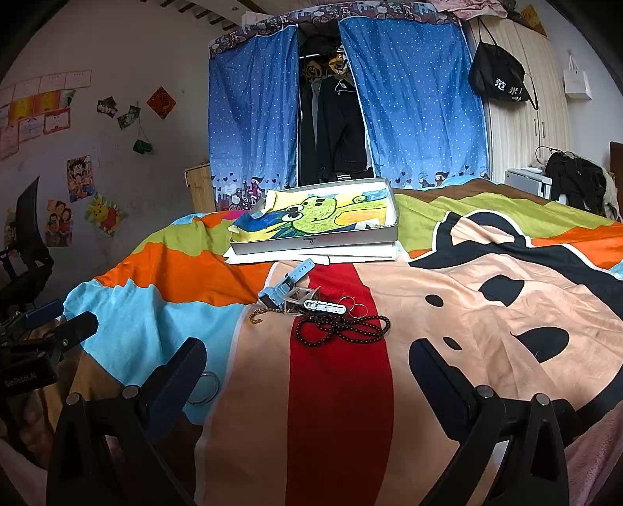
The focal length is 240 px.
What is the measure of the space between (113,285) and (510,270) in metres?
0.904

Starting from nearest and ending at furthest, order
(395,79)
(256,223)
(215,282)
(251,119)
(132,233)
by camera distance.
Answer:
(215,282) < (256,223) < (395,79) < (251,119) < (132,233)

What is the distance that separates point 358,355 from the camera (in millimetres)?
247

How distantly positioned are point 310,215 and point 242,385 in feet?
1.417

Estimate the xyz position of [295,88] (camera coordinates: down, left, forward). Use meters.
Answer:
(-0.903, 0.080, 1.100)

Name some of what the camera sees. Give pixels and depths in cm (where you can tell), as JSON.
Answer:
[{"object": "grey shallow box", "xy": [312, 245], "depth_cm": 46.5}, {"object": "light blue watch", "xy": [286, 283], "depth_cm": 39.4}, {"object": "white clip", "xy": [325, 307], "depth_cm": 33.0}, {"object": "small gold chain", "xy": [259, 315]}, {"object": "colourful cartoon bedspread", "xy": [469, 332], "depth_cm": 25.6}, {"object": "dark bead necklace", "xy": [343, 328]}]

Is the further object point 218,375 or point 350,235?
point 350,235

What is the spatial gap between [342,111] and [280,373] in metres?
1.316

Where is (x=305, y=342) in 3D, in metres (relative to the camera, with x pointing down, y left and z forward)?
(0.105, 0.007, 0.270)

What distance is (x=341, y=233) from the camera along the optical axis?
16.89 inches

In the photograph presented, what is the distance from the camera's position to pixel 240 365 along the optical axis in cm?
25.3

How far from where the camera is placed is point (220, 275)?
17.51 inches

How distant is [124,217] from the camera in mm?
1732

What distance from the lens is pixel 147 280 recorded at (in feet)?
1.404

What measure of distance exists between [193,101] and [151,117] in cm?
69.2

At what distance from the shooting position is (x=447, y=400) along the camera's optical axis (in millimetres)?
64

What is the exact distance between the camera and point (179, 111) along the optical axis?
218.0 centimetres

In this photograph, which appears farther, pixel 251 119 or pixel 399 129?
pixel 251 119
